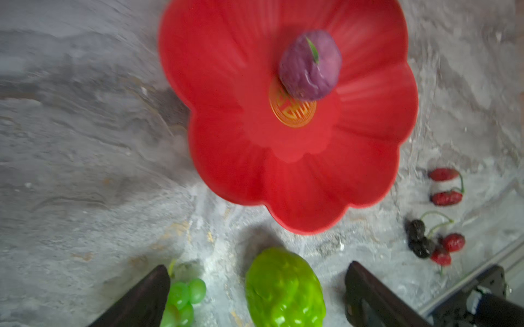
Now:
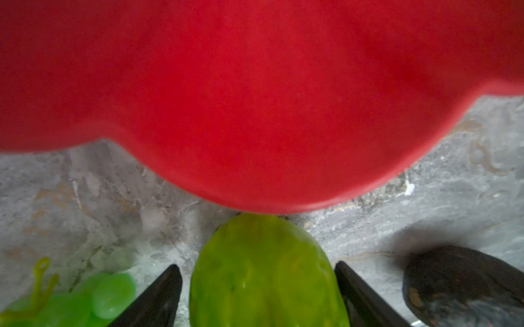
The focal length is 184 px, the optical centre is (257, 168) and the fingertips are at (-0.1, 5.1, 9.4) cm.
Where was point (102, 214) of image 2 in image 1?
[196, 240]
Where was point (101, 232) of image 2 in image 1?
[190, 252]
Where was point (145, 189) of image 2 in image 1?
[222, 229]
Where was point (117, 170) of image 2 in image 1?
[213, 217]
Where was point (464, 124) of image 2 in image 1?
[359, 217]
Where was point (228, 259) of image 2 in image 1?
[274, 260]
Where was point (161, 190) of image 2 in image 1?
[229, 231]
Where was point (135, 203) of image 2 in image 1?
[215, 236]
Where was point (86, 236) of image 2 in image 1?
[181, 254]
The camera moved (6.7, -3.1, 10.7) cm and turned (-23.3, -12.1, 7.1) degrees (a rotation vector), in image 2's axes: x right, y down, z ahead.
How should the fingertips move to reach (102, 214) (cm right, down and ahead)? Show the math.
In image 1: (196, 240)
Lens distortion: small
Without the rotation = (196, 240) rotated by (23.3, 12.1, -7.1) degrees = (244, 164)
Parallax in x = 244 - 102 = 142 px
Pixels from centre = 244 - 257 = -13 px
Depth = (focal length * move right - pixels from centre * move ahead) / parallax = (184 * 6.7 - (-13) * 10.7) / 142 = (1232.8 - (-139.1)) / 142 = 1371.9 / 142 = 9.7 cm
Right of the camera ≈ -8.1 cm
Down from the camera ≈ 2.2 cm
From the fingertips = (right, down, depth) - fingertips = (-8.1, 2.2, 9.7) - (-0.1, 5.1, 9.4) = (-8.0, -2.9, 0.3) cm
Between the fingers? no
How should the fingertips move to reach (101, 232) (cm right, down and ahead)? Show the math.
In image 1: (190, 252)
Lens distortion: small
Without the rotation = (190, 252) rotated by (23.3, 12.1, -7.1) degrees = (241, 174)
Parallax in x = 241 - 101 = 140 px
Pixels from centre = 241 - 257 = -16 px
Depth = (focal length * move right - pixels from centre * move ahead) / parallax = (184 * 6.7 - (-16) * 10.7) / 140 = (1232.8 - (-171.2)) / 140 = 1404 / 140 = 10.0 cm
Right of the camera ≈ -8.5 cm
Down from the camera ≈ 3.2 cm
From the fingertips = (right, down, depth) - fingertips = (-8.5, 3.2, 10.0) - (-0.1, 5.1, 9.4) = (-8.4, -1.9, 0.6) cm
Between the fingers? no
